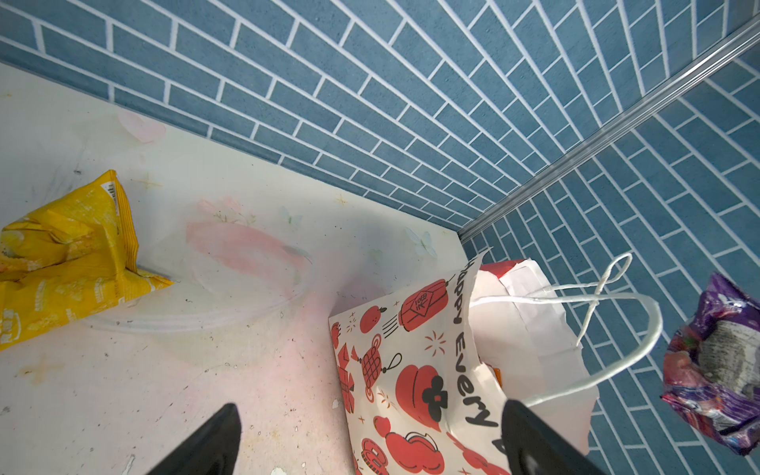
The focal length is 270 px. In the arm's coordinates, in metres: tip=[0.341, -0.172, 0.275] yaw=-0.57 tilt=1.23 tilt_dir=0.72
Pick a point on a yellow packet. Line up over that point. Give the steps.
Yellow packet: pixel (69, 272)
Spot straight below the gripper: (197, 461)
Gap right in the image ≈ -0.150 m
Gap up in the image ≈ 0.120 m
Image right, in the arm's axes = (cos(yaw), sin(yaw)) = (cos(-0.57), sin(-0.57)) = (0.842, -0.540)
Image up, in the arm's axes = (-sin(yaw), cos(yaw)) = (0.540, 0.842)
Move = gap right * image right + gap up * image up = -0.150 * (0.842, -0.540) + 0.120 * (0.540, 0.842) = (-0.061, 0.182) m
Target = tip + move = (0.341, -0.172) + (-0.061, 0.182) = (0.280, 0.010) m
Distance to move = sqrt((-0.061)^2 + 0.182^2) = 0.192 m
Lined up already (within 0.02 m)? 0.192 >= 0.02, so no
